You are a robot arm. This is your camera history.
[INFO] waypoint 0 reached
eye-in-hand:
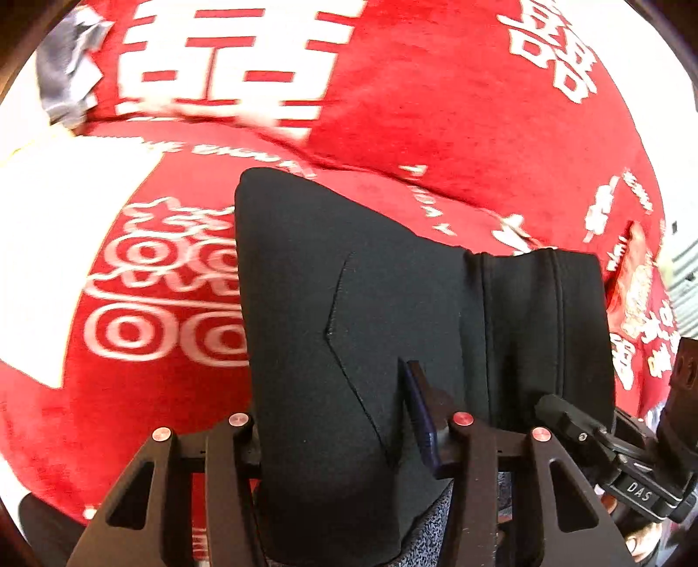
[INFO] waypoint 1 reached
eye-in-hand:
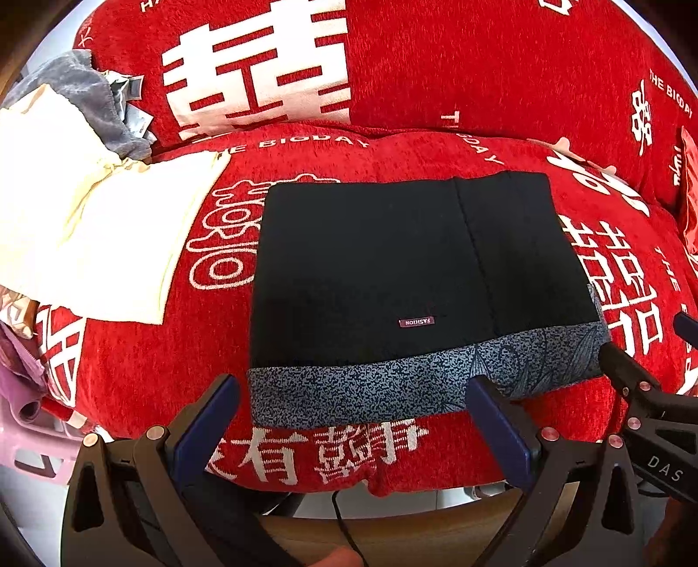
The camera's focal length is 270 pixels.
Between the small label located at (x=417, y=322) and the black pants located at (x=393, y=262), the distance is 46 mm.
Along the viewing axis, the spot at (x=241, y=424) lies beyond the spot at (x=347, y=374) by 46 mm.
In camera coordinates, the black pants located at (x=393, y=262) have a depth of 182 mm.
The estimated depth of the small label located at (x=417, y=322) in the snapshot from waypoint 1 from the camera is 161 mm.
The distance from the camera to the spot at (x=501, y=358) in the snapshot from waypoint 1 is 141 mm.
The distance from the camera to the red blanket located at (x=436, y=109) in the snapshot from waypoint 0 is 317 mm.
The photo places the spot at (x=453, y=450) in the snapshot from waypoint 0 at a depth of 71 mm.
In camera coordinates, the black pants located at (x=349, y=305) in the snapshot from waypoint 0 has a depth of 114 mm.
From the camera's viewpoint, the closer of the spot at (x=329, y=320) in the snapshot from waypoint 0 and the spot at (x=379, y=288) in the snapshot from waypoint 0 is the spot at (x=329, y=320) in the snapshot from waypoint 0.
